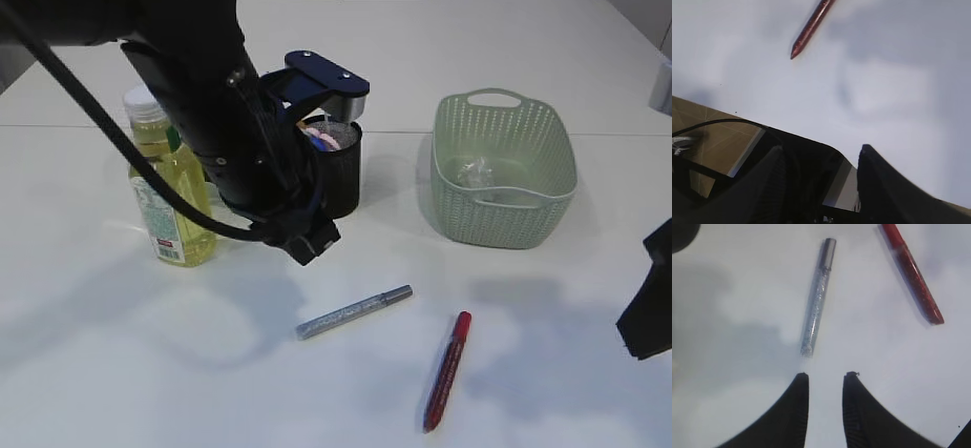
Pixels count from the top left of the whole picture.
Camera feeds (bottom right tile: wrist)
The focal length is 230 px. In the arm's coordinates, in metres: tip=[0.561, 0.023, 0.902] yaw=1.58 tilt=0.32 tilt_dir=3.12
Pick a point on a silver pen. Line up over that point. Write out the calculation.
Silver pen: pixel (818, 298)
Spot straight below the gripper: (823, 350)
Gap right in the image ≈ -0.005 m
Gap up in the image ≈ 0.058 m
Image right, in the arm's axes = (cos(yaw), sin(yaw)) = (cos(1.58), sin(1.58)) = (-0.009, 1.000)
Image up, in the arm's axes = (-sin(yaw), cos(yaw)) = (-1.000, -0.009)
Move = gap right * image right + gap up * image up = -0.005 * (-0.009, 1.000) + 0.058 * (-1.000, -0.009) = (-0.058, -0.006) m
Goal = tip + move = (0.561, 0.023) + (-0.058, -0.006) = (0.503, 0.017) m
Distance to move = sqrt((-0.058)^2 + (-0.006)^2) = 0.058 m
Lined up before the move (within 0.02 m)? 0.058 >= 0.02, so no
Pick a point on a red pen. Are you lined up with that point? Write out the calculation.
Red pen: pixel (913, 270)
Spot straight below the gripper: (823, 350)
Gap right in the image ≈ 0.095 m
Gap up in the image ≈ 0.088 m
Image right, in the arm's axes = (cos(yaw), sin(yaw)) = (cos(1.58), sin(1.58)) = (-0.009, 1.000)
Image up, in the arm's axes = (-sin(yaw), cos(yaw)) = (-1.000, -0.009)
Move = gap right * image right + gap up * image up = 0.095 * (-0.009, 1.000) + 0.088 * (-1.000, -0.009) = (-0.089, 0.094) m
Goal = tip + move = (0.561, 0.023) + (-0.089, 0.094) = (0.472, 0.117) m
Distance to move = sqrt((-0.089)^2 + 0.094^2) = 0.129 m
Lined up (within 0.02 m)? 0.129 >= 0.02, so no
